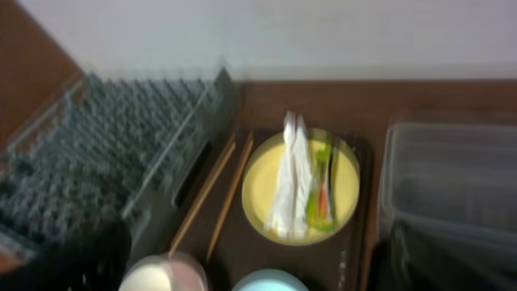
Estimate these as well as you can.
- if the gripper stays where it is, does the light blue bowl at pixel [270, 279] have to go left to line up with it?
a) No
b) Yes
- b
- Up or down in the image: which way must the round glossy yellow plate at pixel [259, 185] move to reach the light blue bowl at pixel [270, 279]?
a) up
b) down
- b
